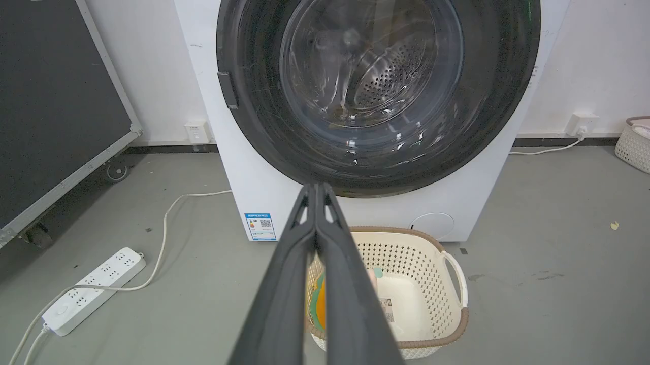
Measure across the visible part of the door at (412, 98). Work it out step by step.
Real size ≈ 48.1 cm
Edges: (225, 98), (521, 98)
Apparent size = 521 − 225 = 296 px
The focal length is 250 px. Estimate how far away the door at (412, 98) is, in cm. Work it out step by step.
Depth = focal length × real size / apparent size = 250 × 48.1 / 296 = 40.6 cm
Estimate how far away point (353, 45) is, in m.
0.432
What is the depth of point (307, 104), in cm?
48.7
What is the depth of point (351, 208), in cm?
60.6
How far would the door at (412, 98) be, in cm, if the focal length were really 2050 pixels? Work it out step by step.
Depth = focal length × real size / apparent size = 2050 × 48.1 / 296 = 333.1 cm
